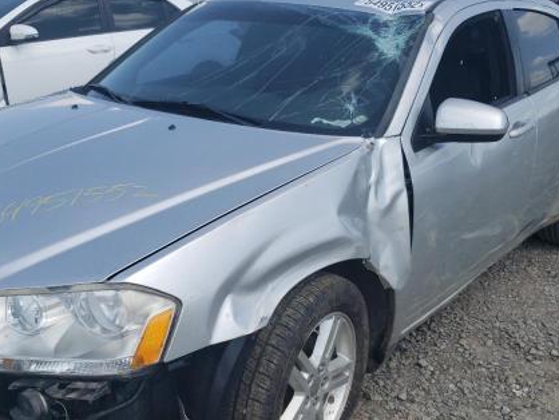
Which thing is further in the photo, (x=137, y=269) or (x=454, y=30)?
(x=454, y=30)

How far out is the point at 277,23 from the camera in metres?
3.23

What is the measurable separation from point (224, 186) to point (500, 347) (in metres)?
1.96

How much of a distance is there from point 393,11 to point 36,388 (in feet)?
7.18

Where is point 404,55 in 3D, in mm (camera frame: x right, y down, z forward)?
(491, -610, 2888)

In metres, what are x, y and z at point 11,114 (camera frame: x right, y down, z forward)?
(-1.18, -0.42, 3.07)

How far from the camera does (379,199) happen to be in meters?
2.52

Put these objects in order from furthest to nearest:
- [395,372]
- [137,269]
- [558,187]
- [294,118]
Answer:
[558,187]
[395,372]
[294,118]
[137,269]

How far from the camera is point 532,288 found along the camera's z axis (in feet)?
13.7

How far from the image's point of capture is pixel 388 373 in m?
3.21

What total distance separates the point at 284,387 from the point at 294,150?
2.66ft

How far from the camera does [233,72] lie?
120 inches

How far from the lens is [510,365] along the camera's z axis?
11.0 feet

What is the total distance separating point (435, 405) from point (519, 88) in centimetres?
159

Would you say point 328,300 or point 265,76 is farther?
point 265,76

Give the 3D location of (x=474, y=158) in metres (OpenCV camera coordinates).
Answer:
(0.81, -0.21, 3.06)

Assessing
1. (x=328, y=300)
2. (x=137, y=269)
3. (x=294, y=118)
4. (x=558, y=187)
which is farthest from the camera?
(x=558, y=187)

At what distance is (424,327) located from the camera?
3667 millimetres

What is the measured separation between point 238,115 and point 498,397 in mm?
1623

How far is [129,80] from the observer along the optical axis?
3304 mm

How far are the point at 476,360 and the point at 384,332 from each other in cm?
87

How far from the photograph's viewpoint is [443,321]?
374 cm
